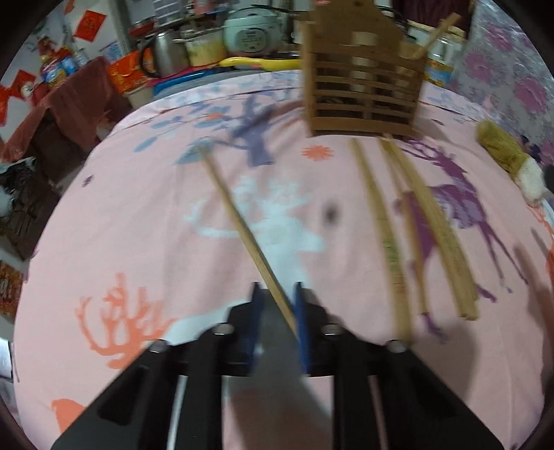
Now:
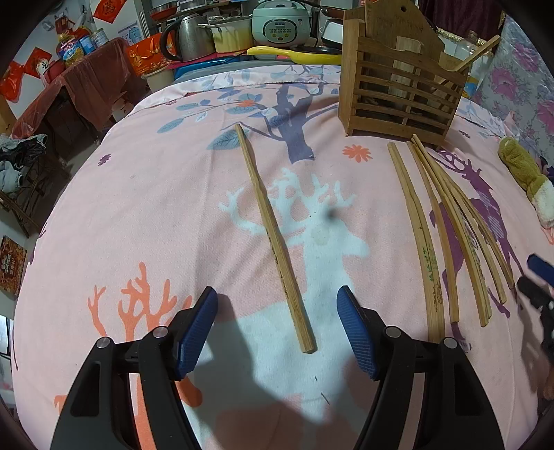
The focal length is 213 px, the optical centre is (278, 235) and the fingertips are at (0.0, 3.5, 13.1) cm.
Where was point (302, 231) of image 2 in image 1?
[258, 232]
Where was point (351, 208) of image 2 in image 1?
[308, 206]
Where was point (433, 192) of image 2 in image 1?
[399, 183]
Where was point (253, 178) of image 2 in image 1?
[215, 187]
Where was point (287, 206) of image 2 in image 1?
[244, 210]
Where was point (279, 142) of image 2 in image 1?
[241, 151]
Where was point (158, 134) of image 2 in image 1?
[134, 153]
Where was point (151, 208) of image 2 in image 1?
[126, 223]
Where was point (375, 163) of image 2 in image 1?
[335, 160]
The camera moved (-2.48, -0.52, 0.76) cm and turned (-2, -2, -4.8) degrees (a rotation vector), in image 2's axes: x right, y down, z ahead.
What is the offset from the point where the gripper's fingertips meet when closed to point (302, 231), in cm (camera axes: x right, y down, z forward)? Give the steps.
Same point in image 1: (258, 232)
Lens distortion: small
Without the rotation = (258, 232) rotated by (2, 2, 4.8) degrees = (266, 223)
Shift in x = 266 - 302 = -36 px
Pixels from centre = 266 - 278 = -12 px
Depth = (focal length * move right - pixels from centre * move ahead) / shift = (213 * (-2.48) - (-12) * 0.76) / (-36) = (-528.24 - (-9.12)) / (-36) = -519.12 / (-36) = 14.4 cm
Right of the camera = (x - centre x) * depth / focal length = (302 - 278) * 14.4 / 213 = 1.6 cm
Down from the camera = (y - centre y) * depth / focal length = (231 - 235) * 14.4 / 213 = -0.3 cm
Offset = (right, down, depth) - fingertips = (1.6, -0.3, 14.4) - (0.0, 3.5, 13.1) = (1.6, -3.8, 1.3) cm
Is that point where the fingertips would close? no
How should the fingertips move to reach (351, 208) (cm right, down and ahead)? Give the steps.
Same point in image 1: (308, 206)
Lens distortion: too large to triangulate
Estimated depth ≈ 15.5 cm
Right of the camera ≈ 5.6 cm
Down from the camera ≈ -2.1 cm
Offset = (right, down, depth) - fingertips = (5.6, -2.1, 15.5) - (0.0, 3.5, 13.1) = (5.6, -5.6, 2.4) cm
Is that point where the fingertips would close? no
